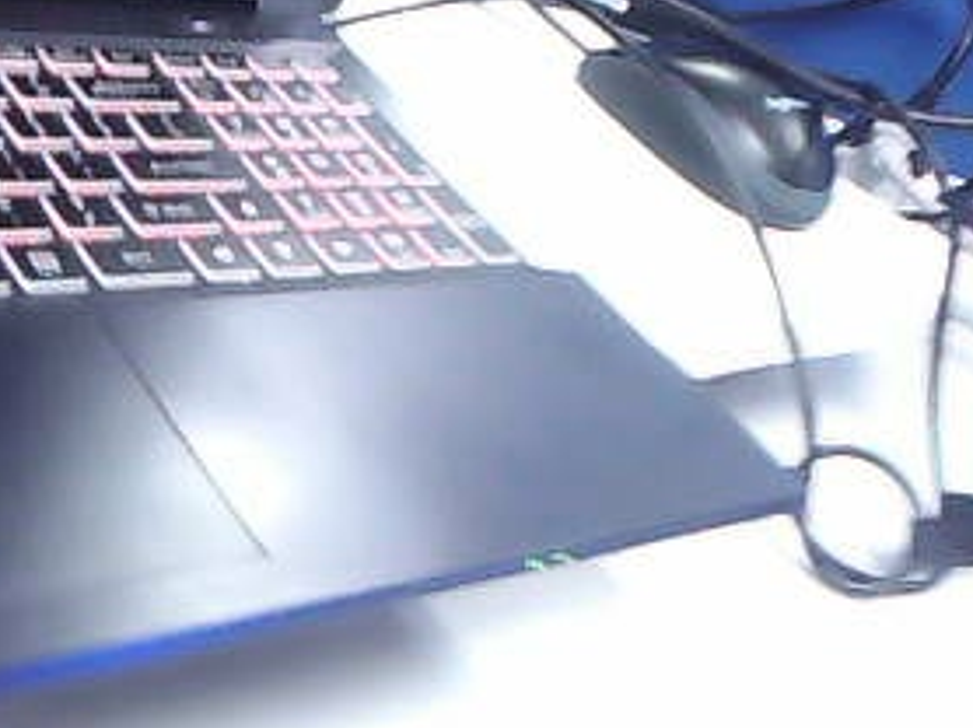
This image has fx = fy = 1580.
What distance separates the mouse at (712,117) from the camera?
around 544 millimetres
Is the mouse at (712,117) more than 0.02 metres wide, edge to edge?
yes
